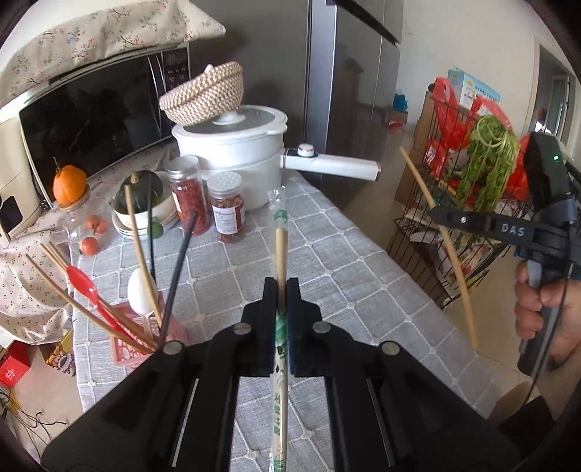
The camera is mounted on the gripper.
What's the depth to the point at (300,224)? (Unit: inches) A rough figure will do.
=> Approx. 18 inches
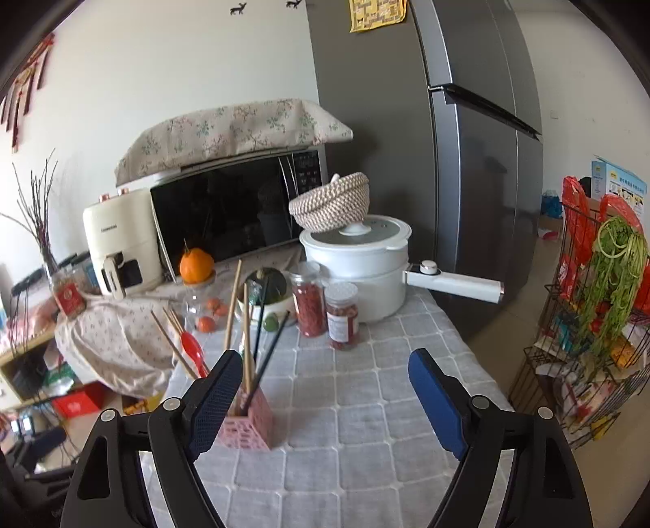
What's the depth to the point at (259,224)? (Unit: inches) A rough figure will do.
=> Approx. 25 inches
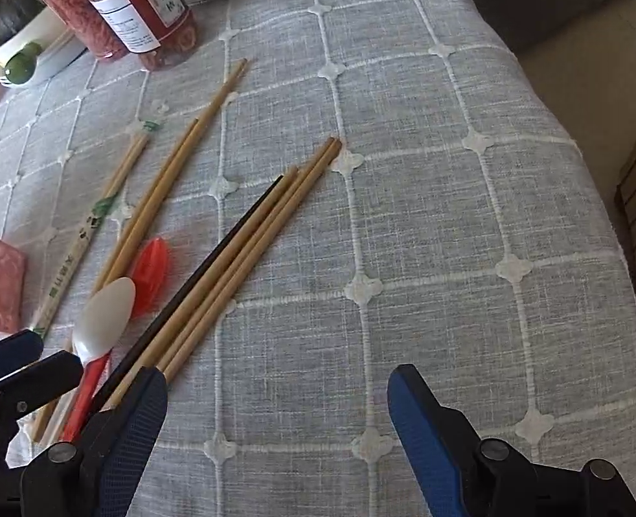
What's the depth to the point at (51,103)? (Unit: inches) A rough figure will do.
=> Approx. 12 inches
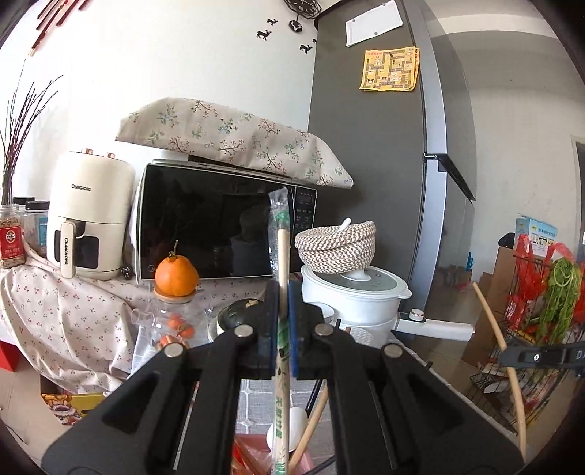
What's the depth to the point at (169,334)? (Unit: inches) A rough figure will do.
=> Approx. 14 inches
